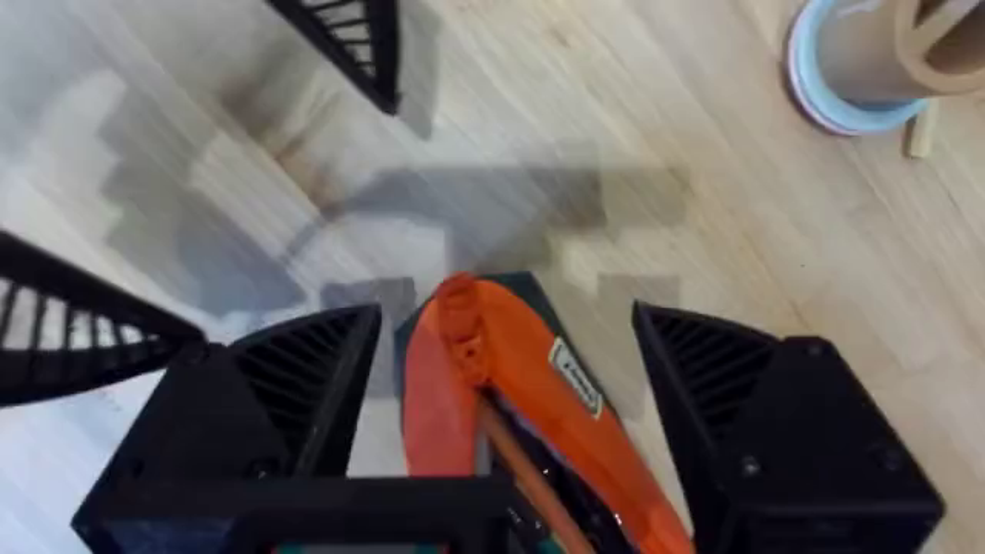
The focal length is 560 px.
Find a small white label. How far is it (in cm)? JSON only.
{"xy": [565, 363], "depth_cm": 25.1}
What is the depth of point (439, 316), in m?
0.227
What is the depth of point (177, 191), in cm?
27.0
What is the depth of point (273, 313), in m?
0.280
